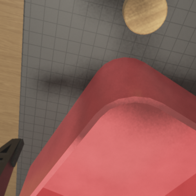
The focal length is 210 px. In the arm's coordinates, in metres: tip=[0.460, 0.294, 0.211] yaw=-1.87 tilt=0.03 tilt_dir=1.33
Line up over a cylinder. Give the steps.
Cylinder: pixel (144, 15)
Where the gripper would land: (108, 59)
Error right in the picture: about 0.031 m
Error up in the picture: about 0.050 m
Picture right, in the arm's axes = (cos(yaw), sin(yaw)) = (cos(-1.87), sin(-1.87)) = (-0.295, -0.956)
Picture up, in the arm's axes = (-sin(yaw), cos(yaw)) = (0.956, -0.295)
Move = error right * picture right + error up * picture up = 0.031 * (-0.295, -0.956) + 0.050 * (0.956, -0.295) = (0.039, -0.044) m
Target = tip + move = (0.460, 0.294) + (0.039, -0.044) = (0.499, 0.250) m
Length of the move = sqrt(0.039^2 + (-0.044)^2) = 0.059 m
Already lined up (within 0.02 m)? 0.059 >= 0.02, so no
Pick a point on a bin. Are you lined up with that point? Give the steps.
Bin: pixel (135, 140)
Where the gripper would land: (108, 59)
Error right in the picture: about 0.041 m
Error up in the picture: about -0.114 m
Picture right, in the arm's axes = (cos(yaw), sin(yaw)) = (cos(-1.87), sin(-1.87)) = (-0.295, -0.956)
Picture up, in the arm's axes = (-sin(yaw), cos(yaw)) = (0.956, -0.295)
Move = error right * picture right + error up * picture up = 0.041 * (-0.295, -0.956) + (-0.114) * (0.956, -0.295) = (-0.121, -0.006) m
Target = tip + move = (0.460, 0.294) + (-0.121, -0.006) = (0.339, 0.288) m
Length of the move = sqrt((-0.121)^2 + (-0.006)^2) = 0.121 m
Lined up (within 0.02 m)? 0.121 >= 0.02, so no
